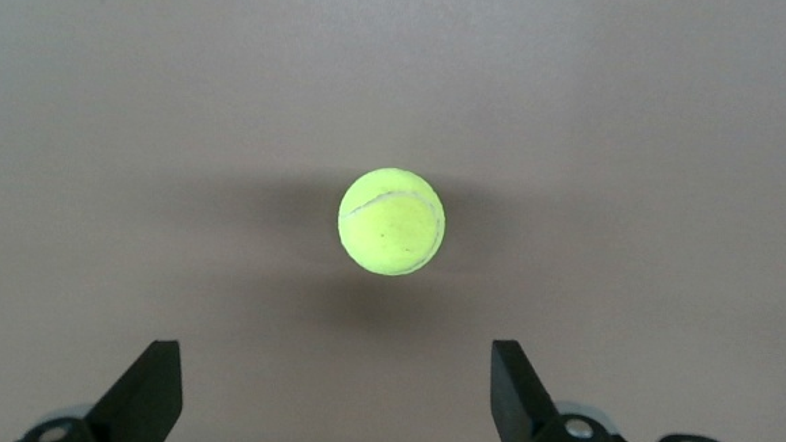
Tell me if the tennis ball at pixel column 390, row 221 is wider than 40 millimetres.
yes
